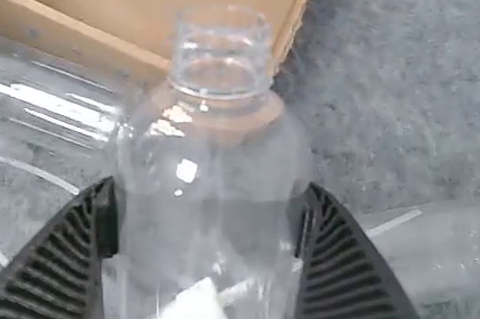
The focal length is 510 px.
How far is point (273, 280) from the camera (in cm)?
12.7
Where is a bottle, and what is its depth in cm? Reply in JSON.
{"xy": [212, 174], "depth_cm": 11.8}
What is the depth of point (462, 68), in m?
0.275
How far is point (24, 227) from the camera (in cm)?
24.3
